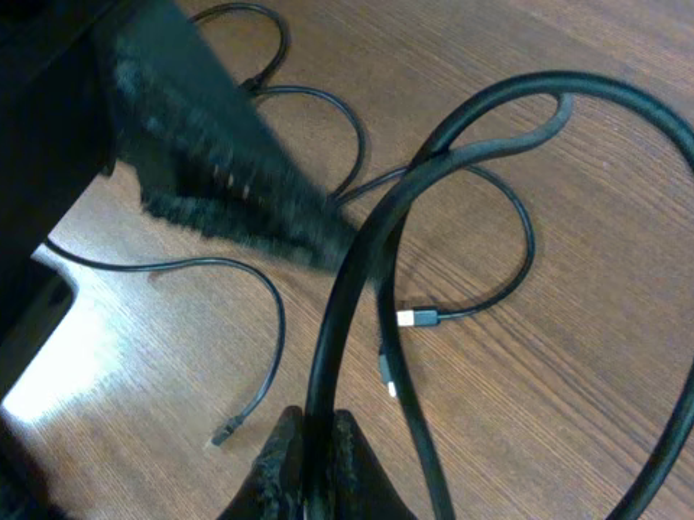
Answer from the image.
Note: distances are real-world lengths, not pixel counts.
From the spot at pixel (418,85) to the spot at pixel (122,325) it is thirty-four centimetres.
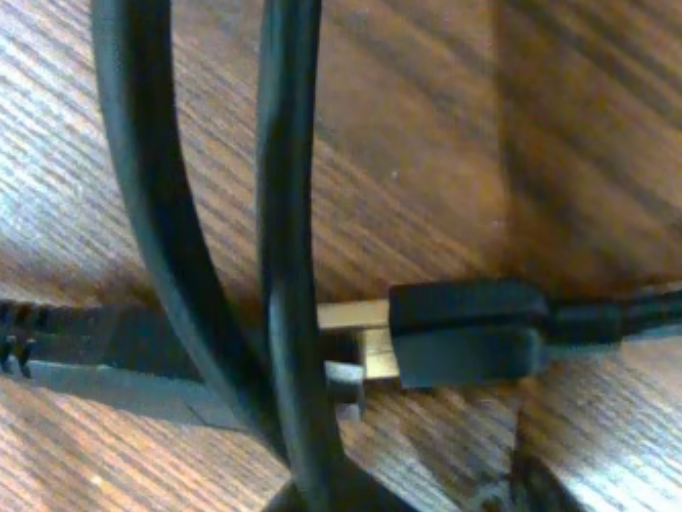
From the spot at pixel (510,326) to the spot at pixel (68,502) it is eight centimetres.
